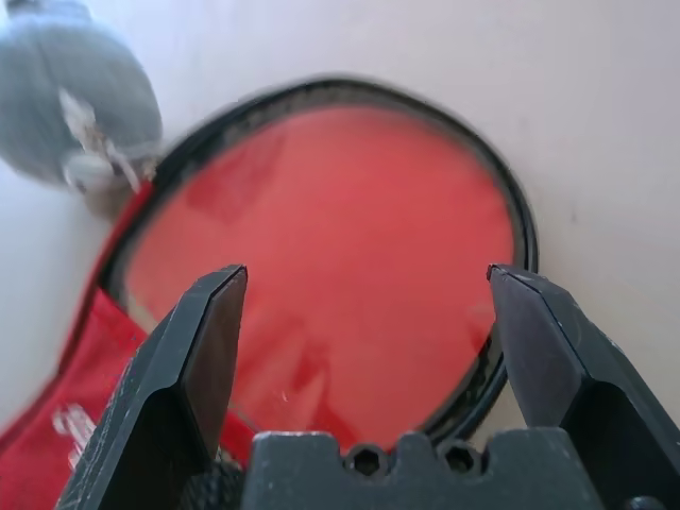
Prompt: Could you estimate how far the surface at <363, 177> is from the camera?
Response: 191 millimeters

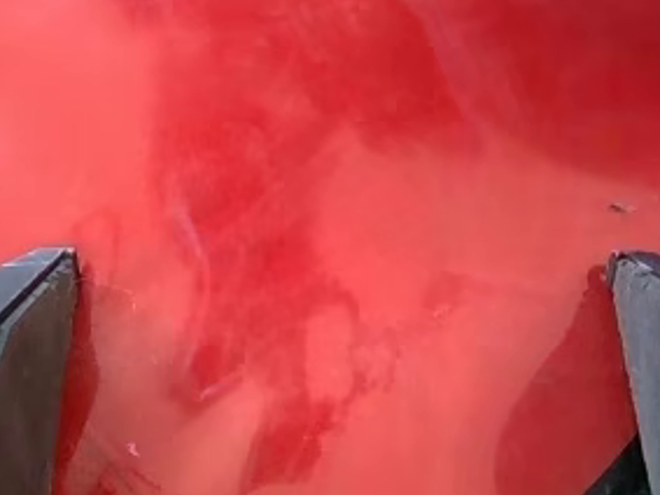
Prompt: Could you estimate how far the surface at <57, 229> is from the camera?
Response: 121 millimeters

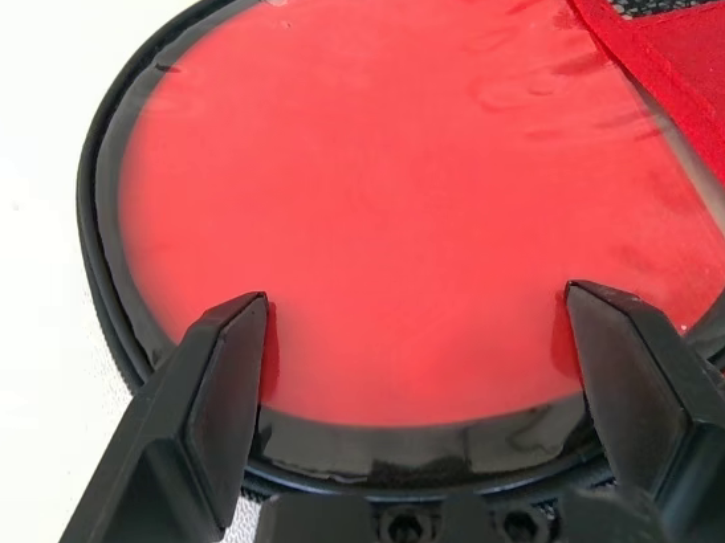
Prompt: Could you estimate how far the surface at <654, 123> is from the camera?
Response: 148 millimeters

